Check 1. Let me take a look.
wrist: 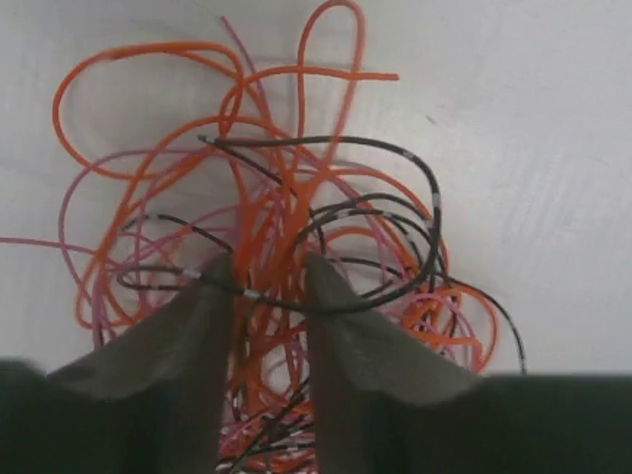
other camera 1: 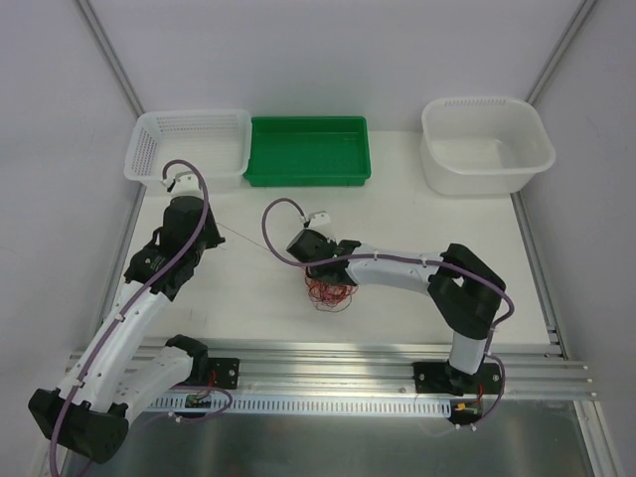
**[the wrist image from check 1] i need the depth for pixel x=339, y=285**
Maybe 122 mm.

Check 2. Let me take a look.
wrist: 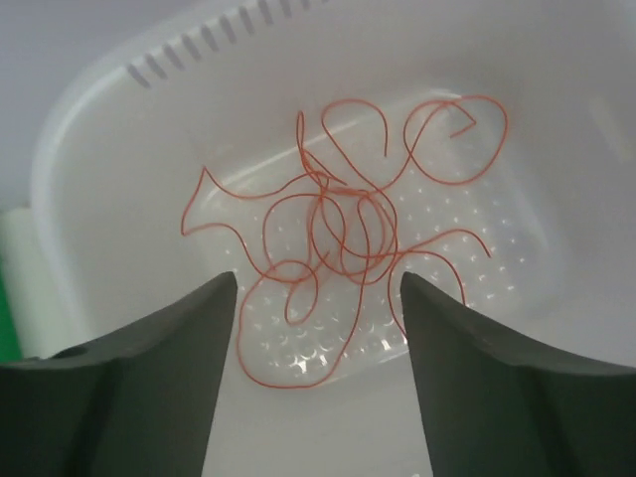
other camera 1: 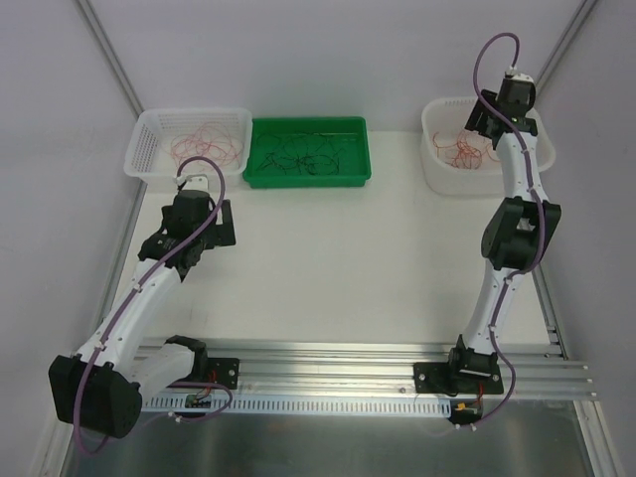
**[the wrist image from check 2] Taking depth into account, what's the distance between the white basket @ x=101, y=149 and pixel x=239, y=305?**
Roughly 171 mm in a straight line.

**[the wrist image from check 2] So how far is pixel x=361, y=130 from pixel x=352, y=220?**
Best guess: 83 mm.

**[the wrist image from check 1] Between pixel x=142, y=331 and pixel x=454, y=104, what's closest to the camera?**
Pixel x=142, y=331 sits closer.

